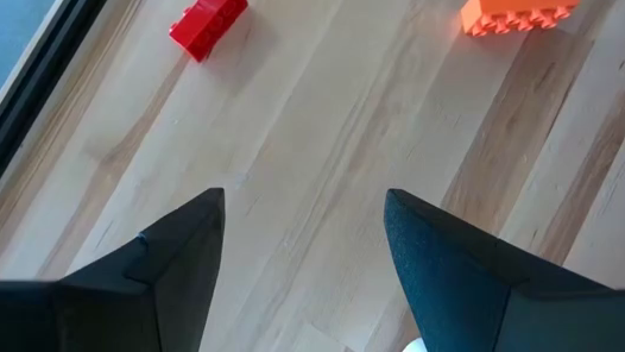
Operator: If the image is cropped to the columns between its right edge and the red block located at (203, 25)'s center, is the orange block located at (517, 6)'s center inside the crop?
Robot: Yes.
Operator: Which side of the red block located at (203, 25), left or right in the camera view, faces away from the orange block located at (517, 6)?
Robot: Left.
